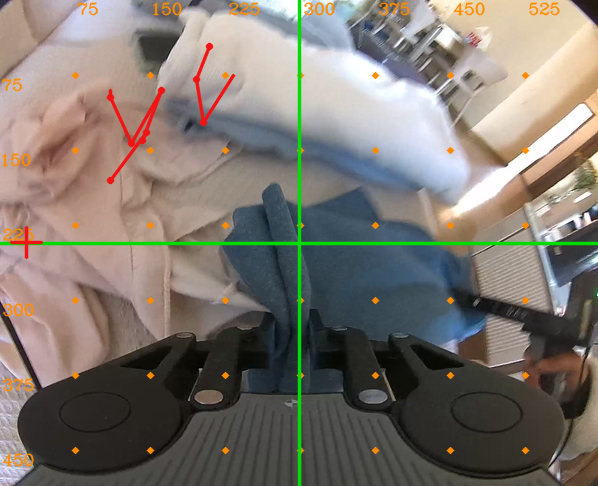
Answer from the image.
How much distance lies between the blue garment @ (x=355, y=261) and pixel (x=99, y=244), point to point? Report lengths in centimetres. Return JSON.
{"estimate_cm": 16.1}
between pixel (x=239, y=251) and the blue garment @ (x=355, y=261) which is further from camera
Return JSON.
{"estimate": "blue garment @ (x=355, y=261)"}
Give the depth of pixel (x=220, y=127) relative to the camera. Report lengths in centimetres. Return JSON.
{"estimate_cm": 19.8}
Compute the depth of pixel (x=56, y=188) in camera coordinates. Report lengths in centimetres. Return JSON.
{"estimate_cm": 11.9}
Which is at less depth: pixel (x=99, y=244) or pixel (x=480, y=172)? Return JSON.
{"estimate": "pixel (x=99, y=244)"}
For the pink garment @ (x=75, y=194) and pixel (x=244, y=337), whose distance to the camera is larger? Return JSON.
{"estimate": "pink garment @ (x=75, y=194)"}
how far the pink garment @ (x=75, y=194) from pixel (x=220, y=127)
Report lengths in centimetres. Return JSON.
{"estimate_cm": 11.9}
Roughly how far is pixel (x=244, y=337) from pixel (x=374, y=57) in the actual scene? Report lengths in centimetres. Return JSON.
{"estimate_cm": 85.5}
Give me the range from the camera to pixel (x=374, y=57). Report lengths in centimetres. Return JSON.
{"estimate_cm": 65.2}
